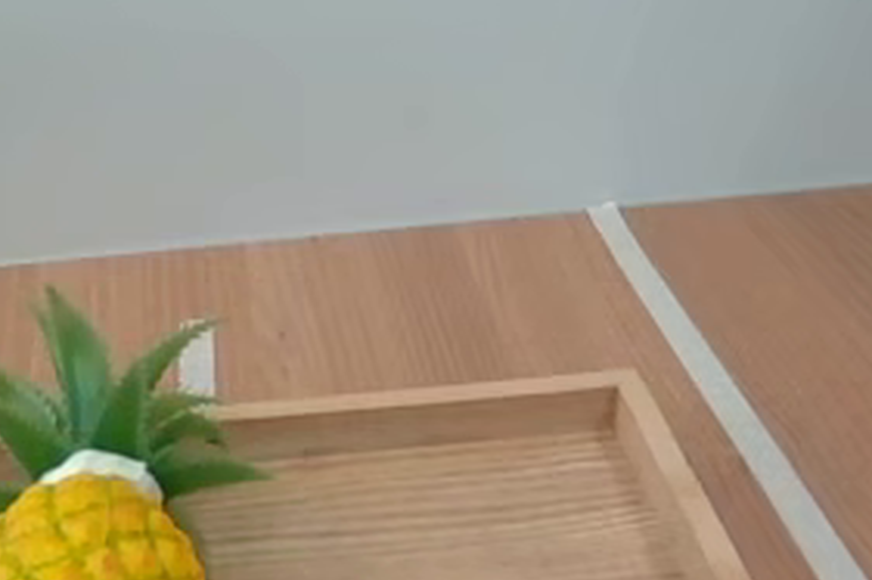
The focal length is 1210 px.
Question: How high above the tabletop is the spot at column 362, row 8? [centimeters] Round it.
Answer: 9 cm

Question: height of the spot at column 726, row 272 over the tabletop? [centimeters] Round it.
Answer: 0 cm

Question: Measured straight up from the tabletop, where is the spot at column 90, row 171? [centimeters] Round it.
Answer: 3 cm

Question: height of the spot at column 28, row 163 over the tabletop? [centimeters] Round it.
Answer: 4 cm

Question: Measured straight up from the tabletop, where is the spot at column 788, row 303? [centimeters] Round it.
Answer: 0 cm

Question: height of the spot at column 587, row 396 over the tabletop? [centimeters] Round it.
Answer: 2 cm

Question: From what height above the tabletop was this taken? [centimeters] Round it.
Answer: 22 cm

